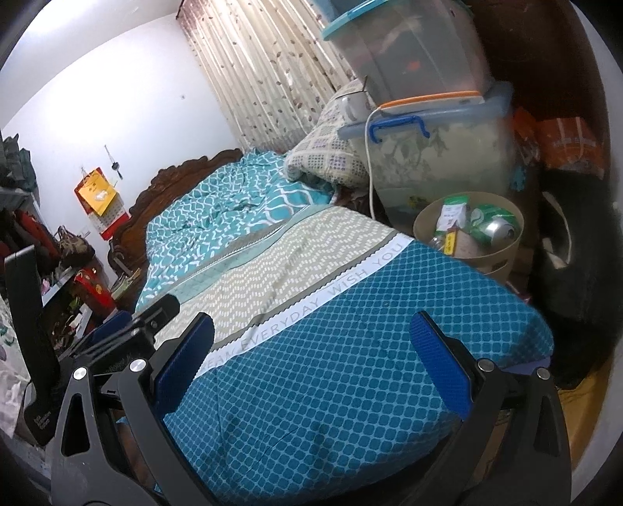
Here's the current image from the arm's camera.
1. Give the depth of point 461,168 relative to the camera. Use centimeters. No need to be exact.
44cm
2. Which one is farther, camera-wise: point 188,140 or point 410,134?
Point 188,140
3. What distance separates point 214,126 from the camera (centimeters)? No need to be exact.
222cm
